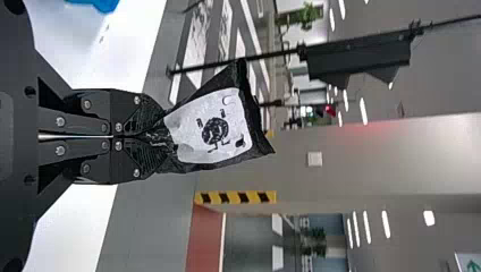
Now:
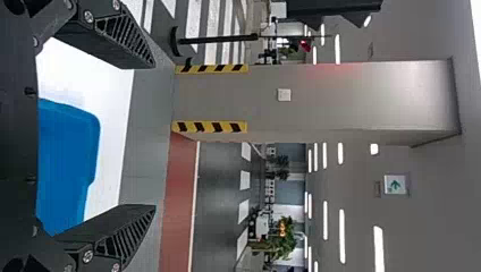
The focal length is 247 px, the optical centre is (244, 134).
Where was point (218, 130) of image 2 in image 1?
[244, 201]
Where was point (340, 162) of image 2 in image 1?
[388, 235]
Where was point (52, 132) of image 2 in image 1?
out of view
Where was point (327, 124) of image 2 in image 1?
[369, 189]
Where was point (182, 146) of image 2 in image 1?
[205, 220]
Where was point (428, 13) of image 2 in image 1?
[460, 66]
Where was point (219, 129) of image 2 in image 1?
[246, 200]
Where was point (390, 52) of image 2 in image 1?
[425, 109]
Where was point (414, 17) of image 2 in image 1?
[445, 72]
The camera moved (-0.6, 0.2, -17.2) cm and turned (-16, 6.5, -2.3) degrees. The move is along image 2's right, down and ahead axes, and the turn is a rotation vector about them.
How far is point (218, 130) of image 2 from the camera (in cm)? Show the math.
Same point in image 1: (244, 201)
Lens distortion: small
Corrected for the turn = (244, 201) rotated by (16, -6.5, 2.3) degrees = (215, 130)
Disparity in x = 215 − 218 = -3 px, too small to triangulate
Depth ≈ 247.2 cm
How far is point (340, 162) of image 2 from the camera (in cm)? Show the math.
Same point in image 1: (388, 235)
Lens distortion: small
Corrected for the turn = (388, 235) rotated by (16, -6.5, 2.3) degrees = (342, 162)
Disparity in x = 342 − 340 = 2 px, too small to triangulate
Depth ≈ 644.4 cm
